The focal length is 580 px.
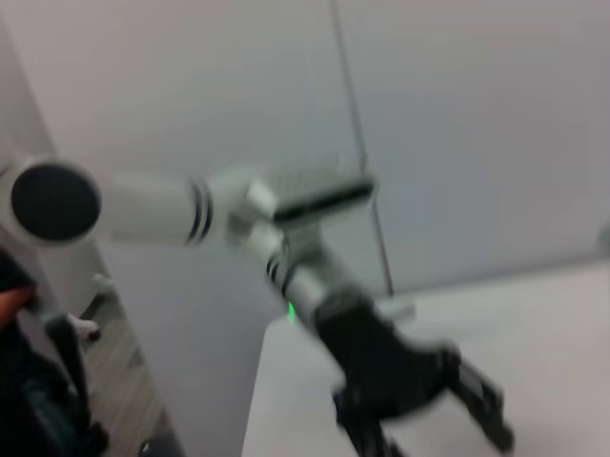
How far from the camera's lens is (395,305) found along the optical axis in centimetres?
78.2

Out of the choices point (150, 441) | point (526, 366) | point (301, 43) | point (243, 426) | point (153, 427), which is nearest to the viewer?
point (526, 366)

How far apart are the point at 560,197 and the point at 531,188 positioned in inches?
1.66

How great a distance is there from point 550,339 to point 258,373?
13.26 inches

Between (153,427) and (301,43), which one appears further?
(153,427)

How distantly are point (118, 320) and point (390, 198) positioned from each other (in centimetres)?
228.2

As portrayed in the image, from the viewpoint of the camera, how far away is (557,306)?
69.5cm

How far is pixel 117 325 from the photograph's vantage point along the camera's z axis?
2.702m

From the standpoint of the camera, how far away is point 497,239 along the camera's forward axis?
79.3 centimetres

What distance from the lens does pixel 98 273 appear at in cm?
296.4

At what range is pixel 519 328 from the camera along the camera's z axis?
667mm

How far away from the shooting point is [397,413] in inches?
15.93

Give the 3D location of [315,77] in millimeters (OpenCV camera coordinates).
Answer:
(6, -188, 707)

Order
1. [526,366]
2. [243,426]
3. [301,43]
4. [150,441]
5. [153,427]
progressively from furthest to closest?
[153,427]
[150,441]
[243,426]
[301,43]
[526,366]

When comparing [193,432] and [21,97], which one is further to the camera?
[21,97]

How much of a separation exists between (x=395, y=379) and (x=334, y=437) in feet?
0.617

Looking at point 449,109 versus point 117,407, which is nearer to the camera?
point 449,109

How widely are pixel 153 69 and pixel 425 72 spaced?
0.330 meters

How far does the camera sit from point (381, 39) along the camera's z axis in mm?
686

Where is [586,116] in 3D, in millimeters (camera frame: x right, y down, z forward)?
(339, -141, 716)

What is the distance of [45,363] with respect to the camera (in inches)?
61.03

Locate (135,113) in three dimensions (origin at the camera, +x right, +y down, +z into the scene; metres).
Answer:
(-0.221, -0.149, 0.734)

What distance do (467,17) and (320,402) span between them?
1.532 feet
